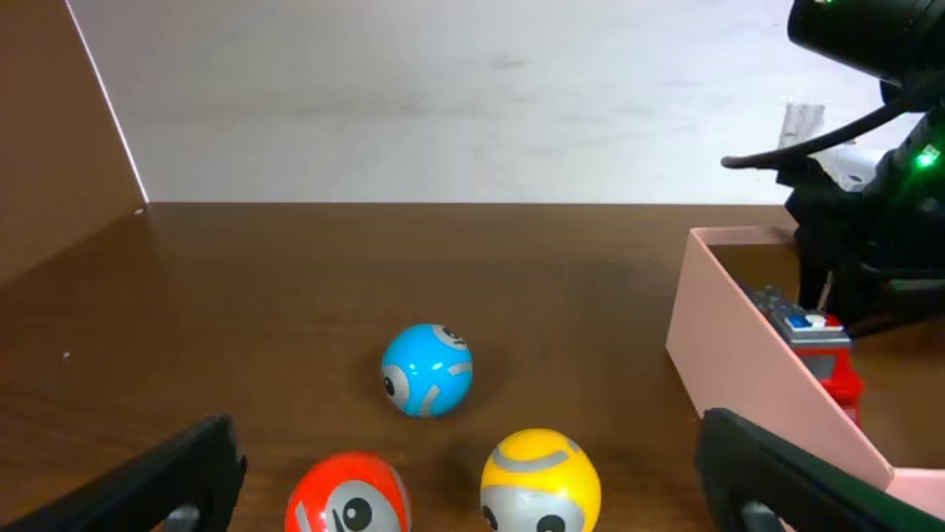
Work out how far the gripper fingertips are from the blue ball at x=428, y=359. (in mm) Number only.

202

lateral/vertical alignment correction for the red ball at x=349, y=497
(in mm)

left: 54, down: 110

How far does the yellow ball at x=539, y=488 sit to either side of the jaws (mm)?

right: 30

Quick check: fingertips to the red ball at x=349, y=497, along the approach axis, how far (mm)? Number only.

72

